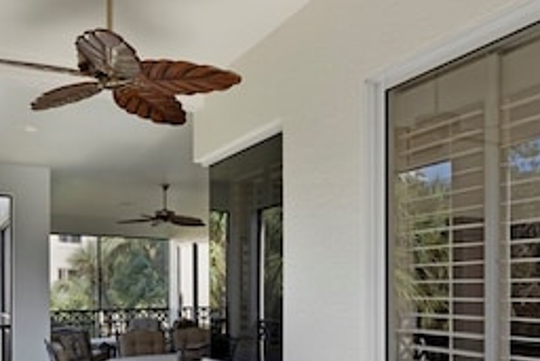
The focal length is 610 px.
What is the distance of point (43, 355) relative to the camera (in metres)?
6.66

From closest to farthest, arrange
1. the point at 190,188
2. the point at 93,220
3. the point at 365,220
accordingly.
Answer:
the point at 365,220 < the point at 190,188 < the point at 93,220

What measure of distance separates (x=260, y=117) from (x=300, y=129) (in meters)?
0.47

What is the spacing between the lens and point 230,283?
3984 millimetres

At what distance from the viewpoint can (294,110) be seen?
321 cm

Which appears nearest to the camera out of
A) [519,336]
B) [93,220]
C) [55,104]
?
[519,336]

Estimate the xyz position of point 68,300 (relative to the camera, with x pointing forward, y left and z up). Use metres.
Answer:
(15.08, 5.01, -3.04)

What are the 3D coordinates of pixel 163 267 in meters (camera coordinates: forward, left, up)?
(13.23, 2.31, -1.93)

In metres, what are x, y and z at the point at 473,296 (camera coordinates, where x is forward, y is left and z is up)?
(2.11, -0.72, -0.41)

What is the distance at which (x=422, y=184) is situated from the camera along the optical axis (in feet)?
7.96

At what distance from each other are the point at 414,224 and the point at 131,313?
850 cm

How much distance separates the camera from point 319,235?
2.89 meters

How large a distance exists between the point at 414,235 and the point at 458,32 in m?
0.76

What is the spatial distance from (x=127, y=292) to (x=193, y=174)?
8029mm

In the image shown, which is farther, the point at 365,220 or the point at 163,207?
the point at 163,207

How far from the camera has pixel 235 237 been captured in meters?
3.97

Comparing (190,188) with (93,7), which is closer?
(93,7)

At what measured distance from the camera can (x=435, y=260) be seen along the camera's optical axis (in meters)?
2.31

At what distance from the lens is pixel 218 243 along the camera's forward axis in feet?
14.0

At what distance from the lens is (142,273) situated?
14505 millimetres

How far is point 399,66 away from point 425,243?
716 mm

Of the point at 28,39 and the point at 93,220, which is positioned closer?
the point at 28,39

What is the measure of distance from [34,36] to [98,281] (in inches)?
450
